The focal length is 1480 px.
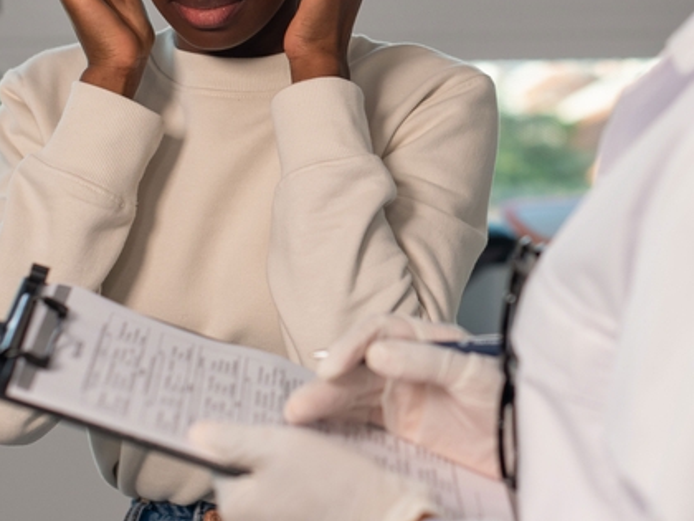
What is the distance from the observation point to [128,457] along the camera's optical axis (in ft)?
4.61

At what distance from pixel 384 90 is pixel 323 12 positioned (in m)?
0.15

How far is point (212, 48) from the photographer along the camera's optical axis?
1.43 meters

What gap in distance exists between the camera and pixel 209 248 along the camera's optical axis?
4.80 feet

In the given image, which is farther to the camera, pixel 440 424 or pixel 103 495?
pixel 103 495

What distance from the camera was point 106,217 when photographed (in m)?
1.36

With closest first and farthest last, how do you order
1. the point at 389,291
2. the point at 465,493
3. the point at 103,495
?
the point at 465,493 → the point at 389,291 → the point at 103,495

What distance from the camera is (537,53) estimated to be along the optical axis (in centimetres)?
281

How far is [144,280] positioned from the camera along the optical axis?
1453 mm

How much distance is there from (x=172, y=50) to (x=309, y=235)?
32 centimetres

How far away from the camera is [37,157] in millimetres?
1387

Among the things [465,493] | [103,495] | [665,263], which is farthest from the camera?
[103,495]

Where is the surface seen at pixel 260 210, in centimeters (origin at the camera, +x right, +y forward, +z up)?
(-8, 147, 5)

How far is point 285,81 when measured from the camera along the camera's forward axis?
59.0 inches

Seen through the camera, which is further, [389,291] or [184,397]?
[389,291]

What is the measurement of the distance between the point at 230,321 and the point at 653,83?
62 centimetres

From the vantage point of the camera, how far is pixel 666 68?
0.90 m

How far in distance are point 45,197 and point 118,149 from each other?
0.25 ft

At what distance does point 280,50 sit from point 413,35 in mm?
1269

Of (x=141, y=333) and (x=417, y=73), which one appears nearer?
(x=141, y=333)

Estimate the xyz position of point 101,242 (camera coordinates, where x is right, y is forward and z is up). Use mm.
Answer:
(-220, 1366, 17)

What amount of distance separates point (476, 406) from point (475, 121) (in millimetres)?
487

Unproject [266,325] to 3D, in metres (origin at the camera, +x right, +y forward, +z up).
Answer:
(-0.08, 1.44, -0.06)
